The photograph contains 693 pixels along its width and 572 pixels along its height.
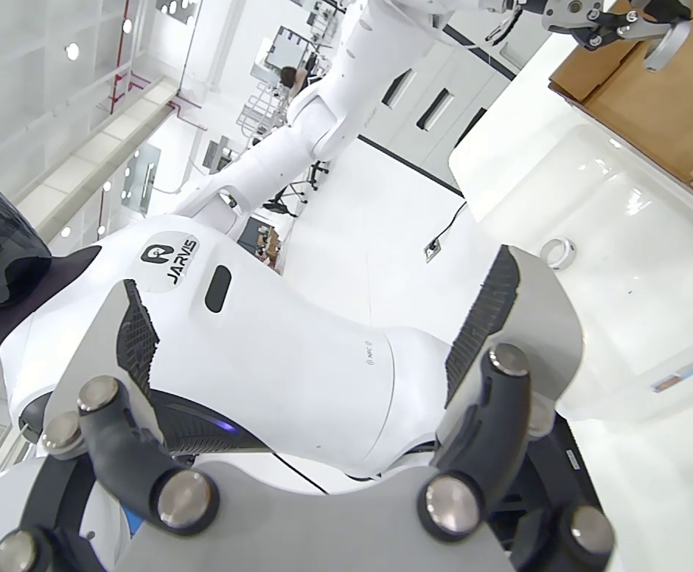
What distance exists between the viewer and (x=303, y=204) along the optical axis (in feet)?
15.895

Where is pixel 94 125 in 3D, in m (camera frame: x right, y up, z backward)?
(-3.247, 2.045, -4.139)

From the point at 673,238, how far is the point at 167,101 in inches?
212.96

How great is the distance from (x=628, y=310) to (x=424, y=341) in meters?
0.259

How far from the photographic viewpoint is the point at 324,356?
1.504 feet

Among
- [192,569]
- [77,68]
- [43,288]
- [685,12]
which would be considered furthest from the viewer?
[77,68]

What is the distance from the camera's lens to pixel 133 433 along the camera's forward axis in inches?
2.69

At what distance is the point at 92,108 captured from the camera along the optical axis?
398.9 cm

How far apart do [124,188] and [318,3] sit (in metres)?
3.688

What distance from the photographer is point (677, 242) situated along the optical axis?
378 mm

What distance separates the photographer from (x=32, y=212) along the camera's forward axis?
3.454 m

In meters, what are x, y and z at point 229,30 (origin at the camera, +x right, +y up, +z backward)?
(-1.459, 3.138, -4.011)

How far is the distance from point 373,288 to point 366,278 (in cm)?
19.9

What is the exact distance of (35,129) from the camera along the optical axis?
11.231 feet

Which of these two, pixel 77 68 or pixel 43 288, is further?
pixel 77 68

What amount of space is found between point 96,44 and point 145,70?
631 mm

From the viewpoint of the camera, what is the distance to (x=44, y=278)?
0.395 metres

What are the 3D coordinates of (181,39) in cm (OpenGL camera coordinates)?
(-211.8, 313.1, -410.7)

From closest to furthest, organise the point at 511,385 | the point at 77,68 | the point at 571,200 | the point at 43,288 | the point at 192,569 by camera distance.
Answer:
the point at 192,569, the point at 511,385, the point at 43,288, the point at 571,200, the point at 77,68

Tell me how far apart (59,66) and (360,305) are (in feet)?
13.744

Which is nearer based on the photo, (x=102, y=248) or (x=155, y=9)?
(x=102, y=248)

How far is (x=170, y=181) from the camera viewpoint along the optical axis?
4.948m

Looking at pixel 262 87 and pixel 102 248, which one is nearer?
pixel 102 248
